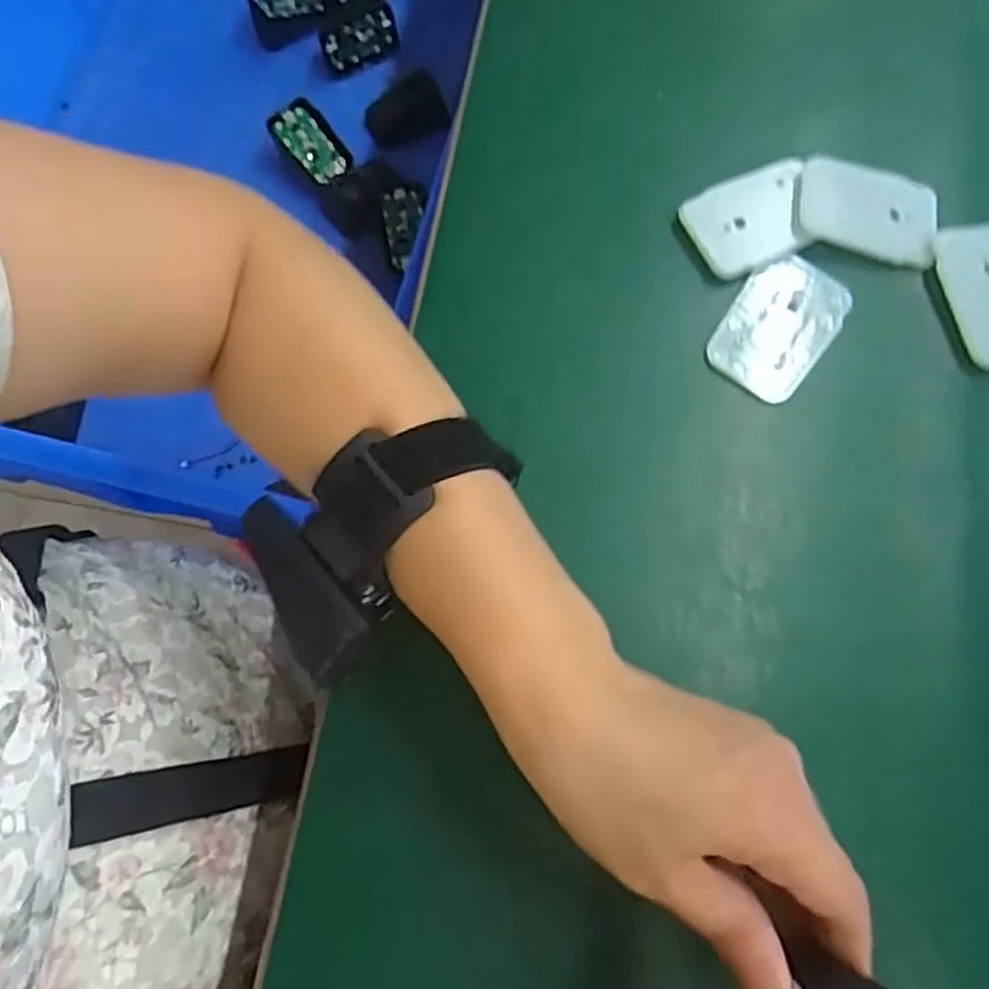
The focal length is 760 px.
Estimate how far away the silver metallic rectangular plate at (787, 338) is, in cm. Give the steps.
Edge pixels: (819, 269), (739, 387)
True size ≈ 6.4 cm
Apparent size = √((819 − 739)² + (387 − 269)²) = 143 px
Distance from the camera = focal length × true size / apparent size = 760 × 6.4 / 143 = 34.0 cm
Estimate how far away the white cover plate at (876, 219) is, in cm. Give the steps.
Edge pixels: (798, 195), (936, 229)
True size ≈ 6.6 cm
Apparent size = √((936 − 798)² + (229 − 195)²) = 142 px
Distance from the camera = focal length × true size / apparent size = 760 × 6.6 / 142 = 35.3 cm
